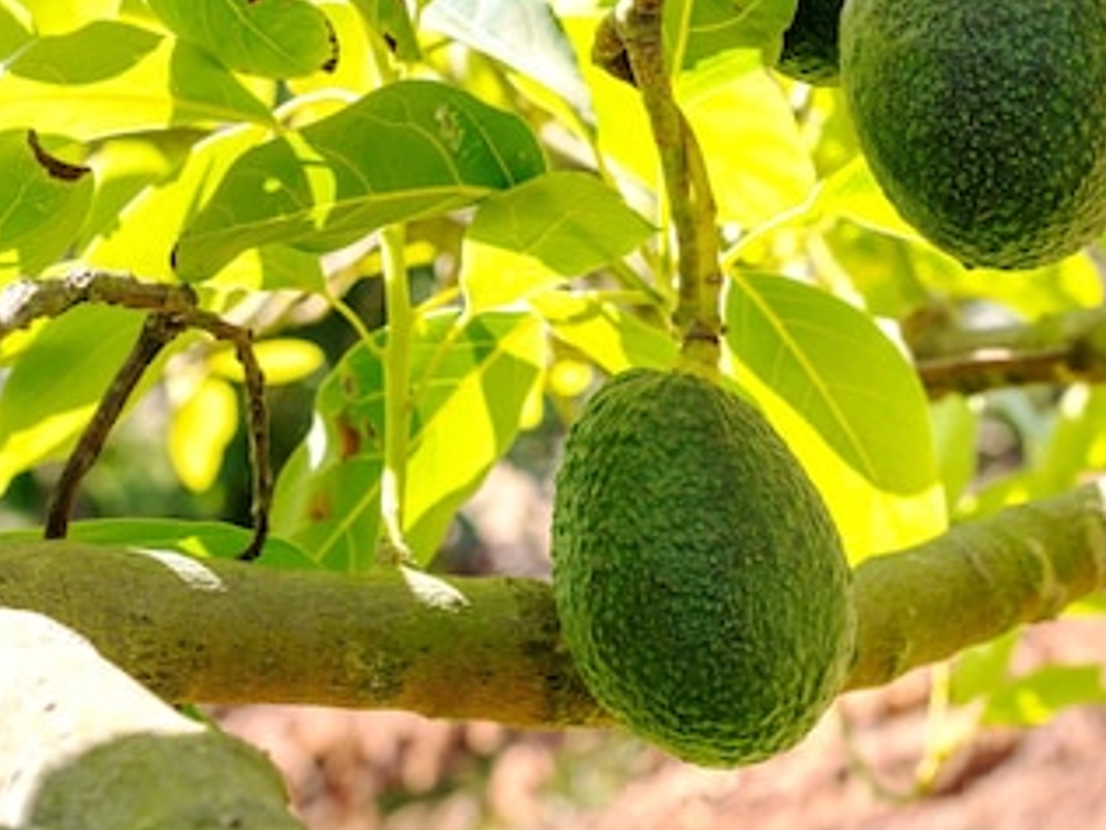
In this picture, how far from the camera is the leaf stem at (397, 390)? Approx. 807 mm.
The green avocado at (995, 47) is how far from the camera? Approx. 698 mm.
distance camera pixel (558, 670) Approx. 742 mm.
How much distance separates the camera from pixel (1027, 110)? Approx. 698 mm.
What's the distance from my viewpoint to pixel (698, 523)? Approx. 714 mm.
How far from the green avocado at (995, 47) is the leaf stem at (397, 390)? Approx. 187 mm.
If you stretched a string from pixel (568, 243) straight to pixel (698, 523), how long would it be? Approx. 84 mm.
